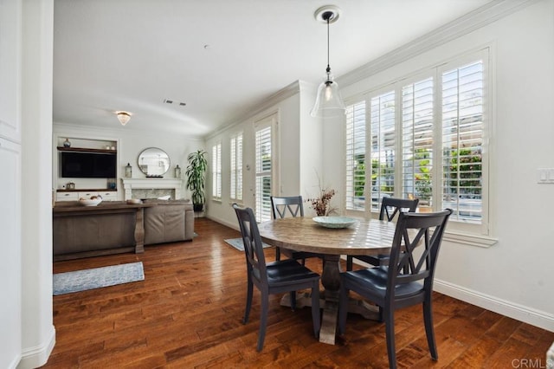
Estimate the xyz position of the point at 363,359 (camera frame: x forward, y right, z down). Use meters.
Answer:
(1.54, 0.53, 1.07)

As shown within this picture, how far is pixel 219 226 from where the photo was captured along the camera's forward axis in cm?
620

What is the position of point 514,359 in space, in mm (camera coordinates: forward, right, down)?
(1548, 1470, 1079)

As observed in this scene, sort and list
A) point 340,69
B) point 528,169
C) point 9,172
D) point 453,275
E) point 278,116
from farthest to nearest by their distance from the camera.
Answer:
point 278,116
point 340,69
point 453,275
point 528,169
point 9,172

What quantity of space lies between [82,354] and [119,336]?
22cm

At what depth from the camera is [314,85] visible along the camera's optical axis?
3.75m

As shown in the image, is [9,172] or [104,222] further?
[104,222]

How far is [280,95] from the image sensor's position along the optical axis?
4.11 metres

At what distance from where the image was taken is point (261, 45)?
270cm

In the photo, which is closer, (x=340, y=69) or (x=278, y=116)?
(x=340, y=69)

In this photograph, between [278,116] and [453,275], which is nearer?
[453,275]

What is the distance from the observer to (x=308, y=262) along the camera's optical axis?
3.44 m

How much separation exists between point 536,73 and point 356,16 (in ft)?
4.80

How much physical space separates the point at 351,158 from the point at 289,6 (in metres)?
1.95

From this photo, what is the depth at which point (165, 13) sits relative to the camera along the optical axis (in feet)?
7.17

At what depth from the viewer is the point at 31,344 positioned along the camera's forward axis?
4.82 ft

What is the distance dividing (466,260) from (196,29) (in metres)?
3.34

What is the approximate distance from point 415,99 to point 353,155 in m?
0.97

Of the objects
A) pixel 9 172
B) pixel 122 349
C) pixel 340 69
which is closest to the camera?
pixel 9 172

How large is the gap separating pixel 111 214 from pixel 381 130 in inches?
160

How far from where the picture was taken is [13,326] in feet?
4.35

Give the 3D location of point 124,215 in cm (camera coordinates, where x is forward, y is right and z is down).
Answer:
(397, -242, 49)

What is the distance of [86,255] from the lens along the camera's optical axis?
144 inches
